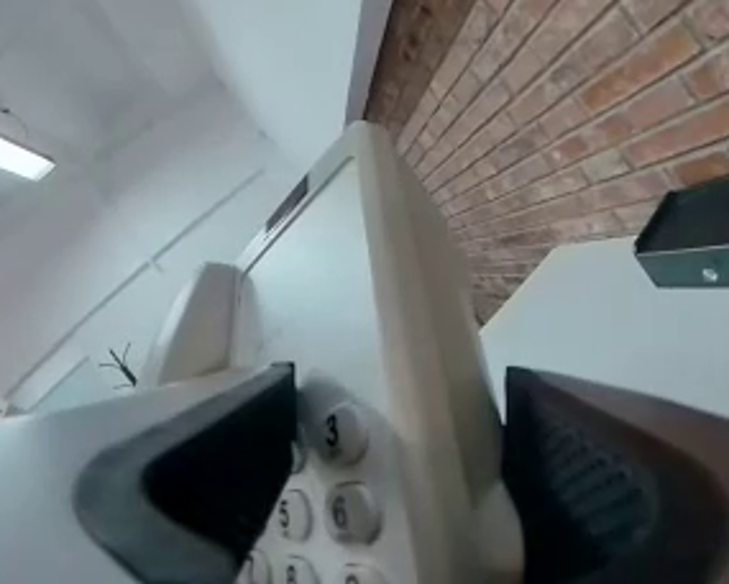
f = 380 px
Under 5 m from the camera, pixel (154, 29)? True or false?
True.
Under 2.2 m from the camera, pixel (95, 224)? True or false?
False.
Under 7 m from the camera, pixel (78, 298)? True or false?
True.
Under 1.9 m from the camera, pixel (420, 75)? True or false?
True.
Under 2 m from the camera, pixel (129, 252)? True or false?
False.
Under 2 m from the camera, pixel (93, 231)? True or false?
False.
